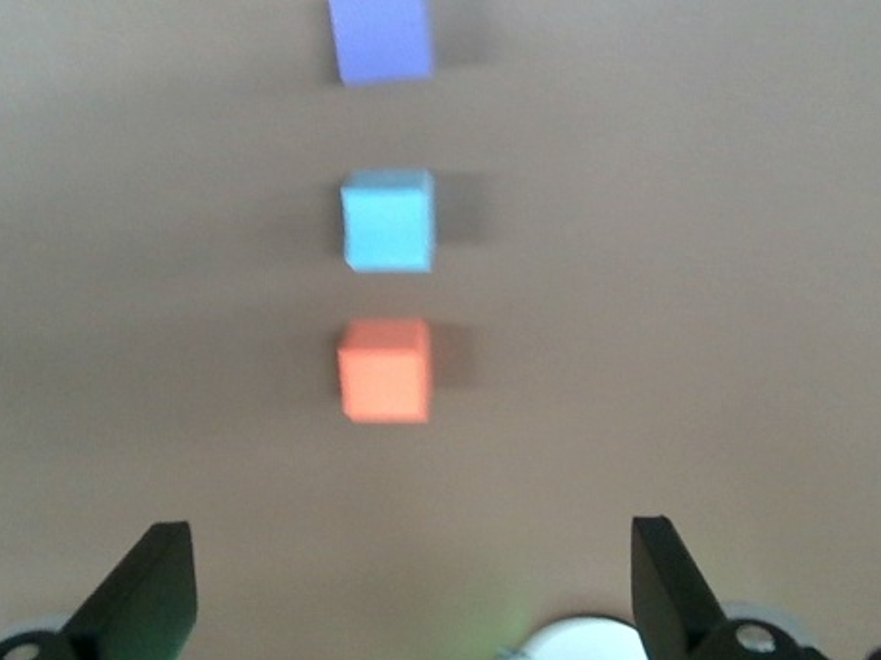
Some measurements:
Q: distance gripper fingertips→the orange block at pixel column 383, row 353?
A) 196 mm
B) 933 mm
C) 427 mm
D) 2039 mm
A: C
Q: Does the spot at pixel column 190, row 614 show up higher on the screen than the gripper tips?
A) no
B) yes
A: A
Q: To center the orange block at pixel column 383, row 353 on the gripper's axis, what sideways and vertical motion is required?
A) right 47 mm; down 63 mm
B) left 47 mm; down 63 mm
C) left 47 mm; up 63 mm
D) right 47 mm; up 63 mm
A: B
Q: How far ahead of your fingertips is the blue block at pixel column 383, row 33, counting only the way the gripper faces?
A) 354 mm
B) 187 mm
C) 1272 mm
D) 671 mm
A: A
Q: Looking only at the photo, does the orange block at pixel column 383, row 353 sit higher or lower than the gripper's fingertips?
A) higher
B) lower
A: A
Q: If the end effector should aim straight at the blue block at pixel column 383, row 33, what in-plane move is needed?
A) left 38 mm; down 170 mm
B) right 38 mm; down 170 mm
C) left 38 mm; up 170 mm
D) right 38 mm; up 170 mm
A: C
